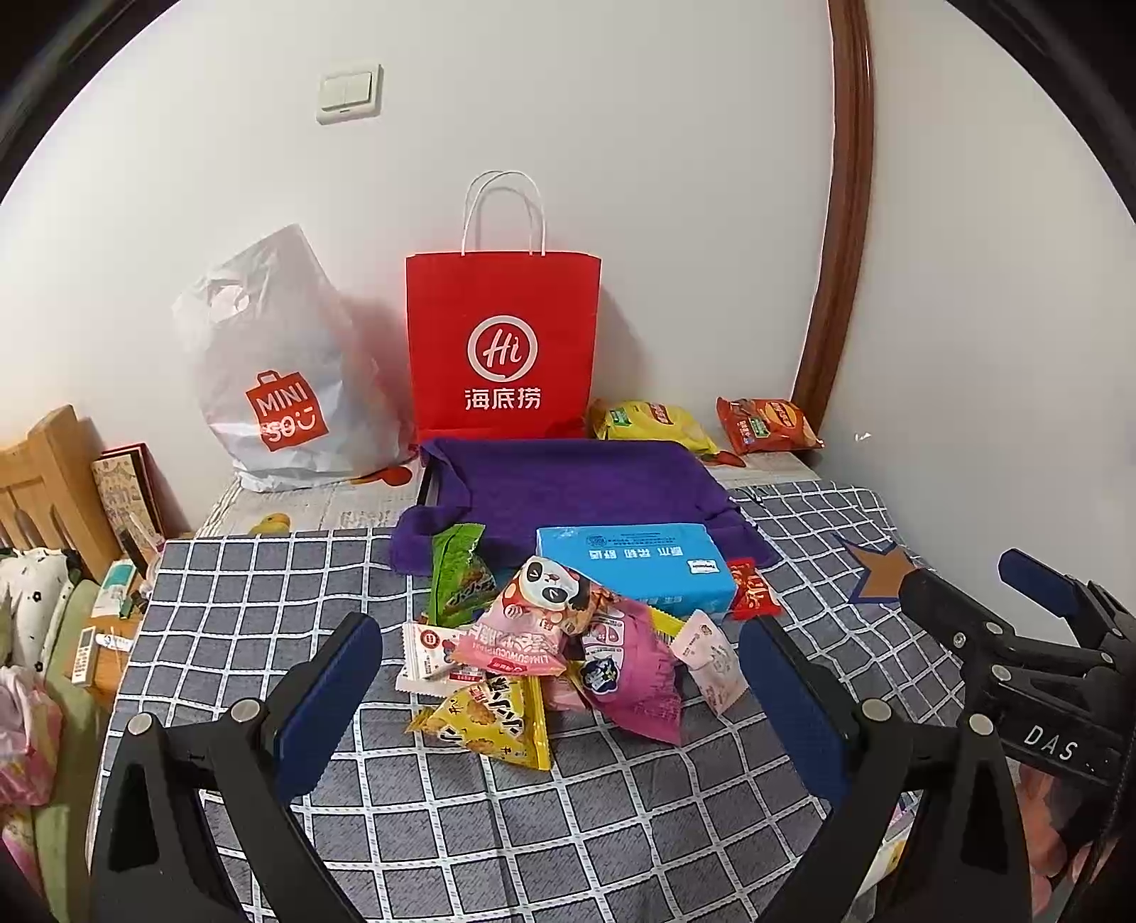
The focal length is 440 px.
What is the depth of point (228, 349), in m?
0.360
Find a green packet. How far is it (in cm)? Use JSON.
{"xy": [463, 584], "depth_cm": 32.5}
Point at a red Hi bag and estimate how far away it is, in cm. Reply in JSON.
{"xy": [498, 325], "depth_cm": 48.7}
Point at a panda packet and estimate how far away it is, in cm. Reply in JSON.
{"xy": [546, 603], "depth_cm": 25.2}
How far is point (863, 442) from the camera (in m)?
0.637
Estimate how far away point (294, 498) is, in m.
0.474
